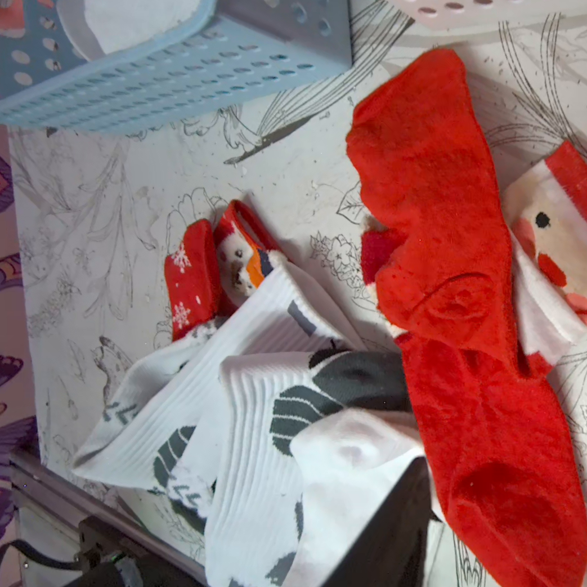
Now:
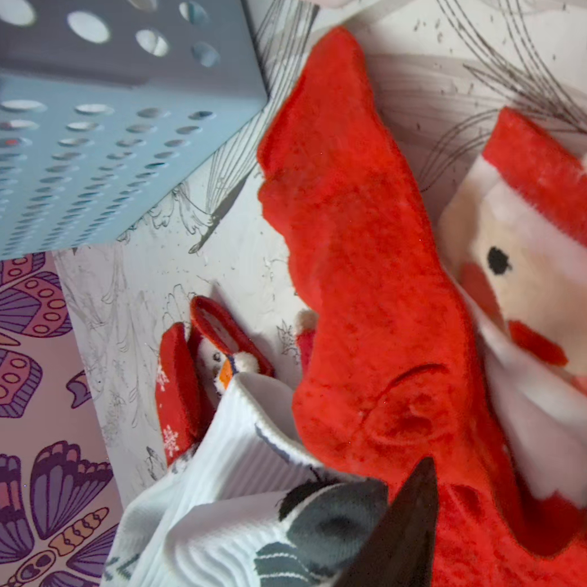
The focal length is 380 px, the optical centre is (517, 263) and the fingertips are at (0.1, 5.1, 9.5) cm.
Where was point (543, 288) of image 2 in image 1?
[565, 241]
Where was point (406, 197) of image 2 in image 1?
[487, 170]
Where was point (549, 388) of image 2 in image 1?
[550, 298]
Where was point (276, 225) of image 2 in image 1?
[357, 162]
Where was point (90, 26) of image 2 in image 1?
out of view
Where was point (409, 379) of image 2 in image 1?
[461, 279]
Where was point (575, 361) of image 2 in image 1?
[570, 284]
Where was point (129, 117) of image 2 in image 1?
[263, 56]
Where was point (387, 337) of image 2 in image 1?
[457, 250]
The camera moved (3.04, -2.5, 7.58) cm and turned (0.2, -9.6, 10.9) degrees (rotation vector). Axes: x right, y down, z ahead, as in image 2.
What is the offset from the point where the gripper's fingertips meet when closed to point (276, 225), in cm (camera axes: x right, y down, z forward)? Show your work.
Match in image 1: (357, 162)
Lens distortion: small
With the camera's turn undone = (357, 162) rotated by (-0.2, 9.6, -10.9) degrees = (413, 193)
Shift in x = 413 - 276 = 137 px
Pixels from centre = 413 - 517 = -104 px
Depth = (focal length * move right - pixels from centre * move ahead) / shift = (380 * 3.04 - (-104) * 7.58) / 137 = (1155.2 - (-788.32)) / 137 = 1943.52 / 137 = 14.2 cm
Right of the camera = (x - centre x) * depth / focal length = (276 - 517) * 14.2 / 380 = -9.0 cm
Down from the camera = (y - centre y) * depth / focal length = (225 - 263) * 14.2 / 380 = -1.4 cm
From the fingertips = (right, down, depth) - fingertips = (-9.0, -1.4, 14.2) - (0.1, 5.1, 9.5) = (-9.1, -6.5, 4.7) cm
Would closing now pinch that exact spot? no
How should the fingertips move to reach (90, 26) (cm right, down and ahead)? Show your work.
Match in image 1: out of view, so can't triangulate
Depth by eye ~ 11.8 cm
Right of the camera ~ -13.3 cm
Down from the camera ~ -6.9 cm
From the fingertips = (right, down, depth) - fingertips = (-13.3, -6.9, 11.8) - (0.1, 5.1, 9.5) = (-13.4, -12.0, 2.3) cm
Would closing now pinch that exact spot? no
